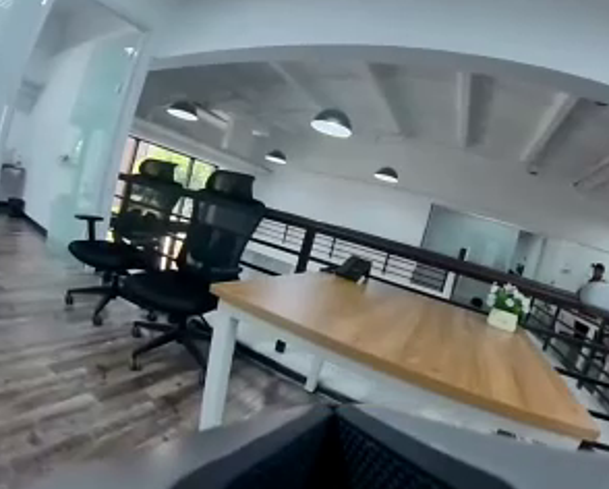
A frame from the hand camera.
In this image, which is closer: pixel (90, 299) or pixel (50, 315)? pixel (50, 315)
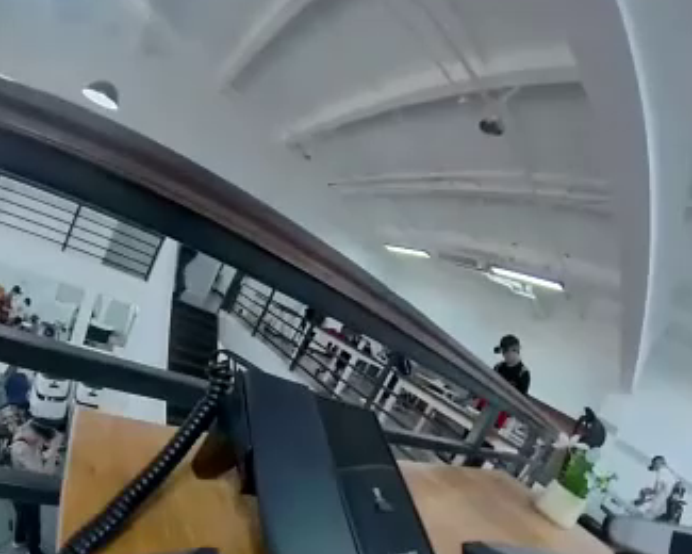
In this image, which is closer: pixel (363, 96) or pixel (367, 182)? pixel (363, 96)
